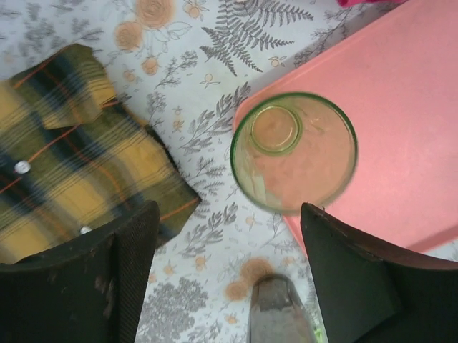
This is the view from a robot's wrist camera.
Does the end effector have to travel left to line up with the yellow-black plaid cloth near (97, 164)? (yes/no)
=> Yes
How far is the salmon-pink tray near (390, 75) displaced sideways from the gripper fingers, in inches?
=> Looks like 6.7 in to the right.
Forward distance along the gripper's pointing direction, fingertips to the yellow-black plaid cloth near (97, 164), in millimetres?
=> Still 114 mm.
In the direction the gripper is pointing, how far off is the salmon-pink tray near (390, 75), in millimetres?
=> About 187 mm along the axis.
